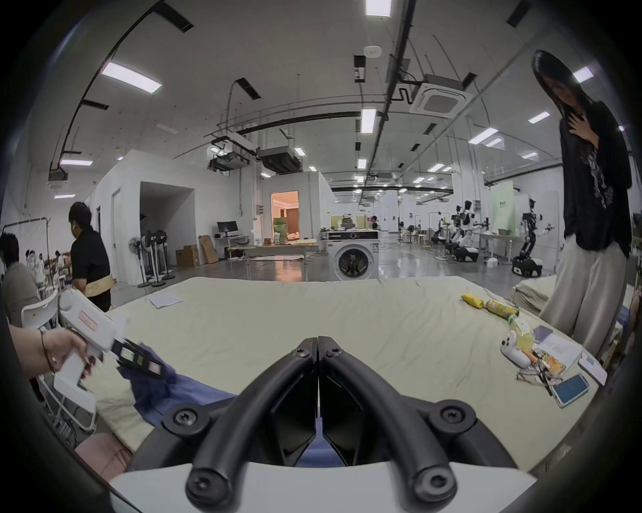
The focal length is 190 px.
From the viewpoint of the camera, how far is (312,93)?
449.2 cm

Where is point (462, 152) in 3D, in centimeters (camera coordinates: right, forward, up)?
(529.4, 508.0, 390.9)

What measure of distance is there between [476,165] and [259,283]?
8088mm

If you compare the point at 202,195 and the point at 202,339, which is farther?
the point at 202,195

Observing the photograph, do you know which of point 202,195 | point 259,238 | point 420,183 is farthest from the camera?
point 420,183

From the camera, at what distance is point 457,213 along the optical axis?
15.670ft

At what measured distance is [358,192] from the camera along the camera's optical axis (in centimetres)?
798.5

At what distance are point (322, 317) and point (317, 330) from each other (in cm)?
9.4

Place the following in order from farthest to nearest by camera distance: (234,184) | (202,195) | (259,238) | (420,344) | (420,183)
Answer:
(420,183) → (234,184) → (202,195) → (259,238) → (420,344)

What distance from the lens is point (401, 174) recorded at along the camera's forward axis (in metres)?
7.786

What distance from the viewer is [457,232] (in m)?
4.524

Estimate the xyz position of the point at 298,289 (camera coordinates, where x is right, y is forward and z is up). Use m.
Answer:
(-0.127, 1.045, -0.179)

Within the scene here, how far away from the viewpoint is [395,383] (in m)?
0.338

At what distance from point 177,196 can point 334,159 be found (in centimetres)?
702.8

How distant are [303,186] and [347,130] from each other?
133.15 inches

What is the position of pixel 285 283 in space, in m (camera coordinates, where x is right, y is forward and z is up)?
(-0.229, 1.181, -0.166)

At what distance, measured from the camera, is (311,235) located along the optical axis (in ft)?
23.314

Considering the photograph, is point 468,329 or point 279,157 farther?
point 279,157

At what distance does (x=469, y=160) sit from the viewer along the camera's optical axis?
504.8 cm

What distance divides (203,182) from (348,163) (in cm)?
641.0

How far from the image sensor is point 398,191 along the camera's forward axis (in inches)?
296.54

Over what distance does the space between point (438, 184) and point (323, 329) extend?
373.78 inches

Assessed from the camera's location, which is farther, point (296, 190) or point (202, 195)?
point (296, 190)
